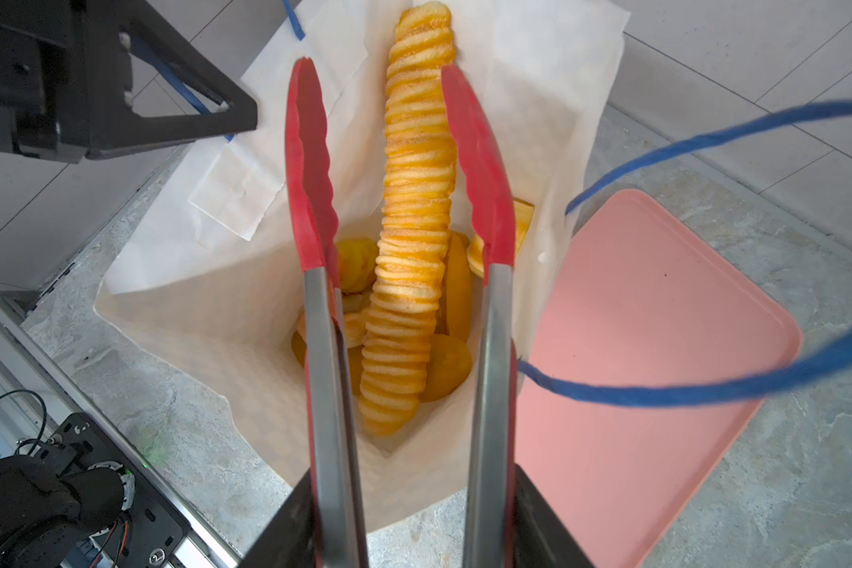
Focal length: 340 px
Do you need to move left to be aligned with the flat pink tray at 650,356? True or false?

False.

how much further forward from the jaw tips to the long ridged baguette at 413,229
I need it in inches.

7.3 inches.

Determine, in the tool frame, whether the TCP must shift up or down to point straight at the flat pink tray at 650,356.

Down.

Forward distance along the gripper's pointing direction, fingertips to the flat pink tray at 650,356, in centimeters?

26.4 centimeters.

